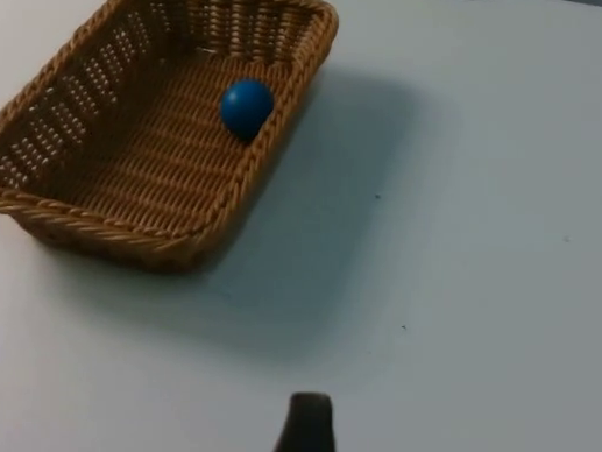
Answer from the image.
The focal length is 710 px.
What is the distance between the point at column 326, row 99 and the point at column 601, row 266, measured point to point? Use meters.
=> 0.267
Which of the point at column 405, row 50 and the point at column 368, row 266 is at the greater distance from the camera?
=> point at column 405, row 50
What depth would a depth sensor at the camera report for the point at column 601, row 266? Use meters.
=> 0.508
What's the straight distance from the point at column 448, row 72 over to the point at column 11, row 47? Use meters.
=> 0.413
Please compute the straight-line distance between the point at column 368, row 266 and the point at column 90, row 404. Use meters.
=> 0.209
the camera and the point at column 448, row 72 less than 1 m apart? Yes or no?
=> Yes
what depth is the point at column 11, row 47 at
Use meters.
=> 0.682
